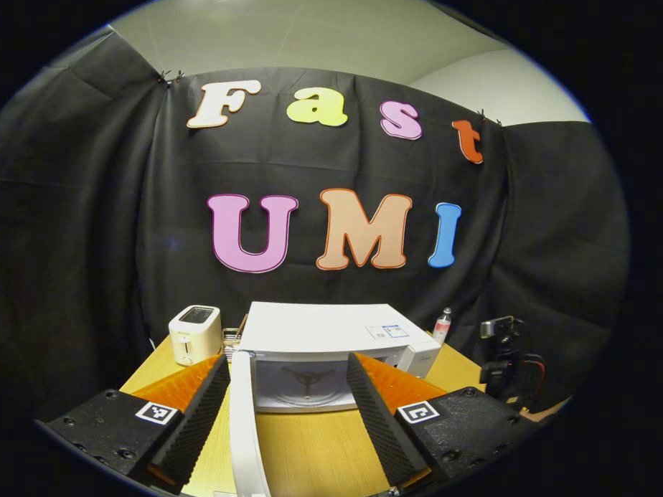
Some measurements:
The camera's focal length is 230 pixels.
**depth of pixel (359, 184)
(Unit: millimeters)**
763 mm

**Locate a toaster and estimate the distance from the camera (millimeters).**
(195, 335), 467 mm

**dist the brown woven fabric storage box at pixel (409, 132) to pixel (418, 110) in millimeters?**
can't see any brown woven fabric storage box

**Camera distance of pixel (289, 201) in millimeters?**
710 mm

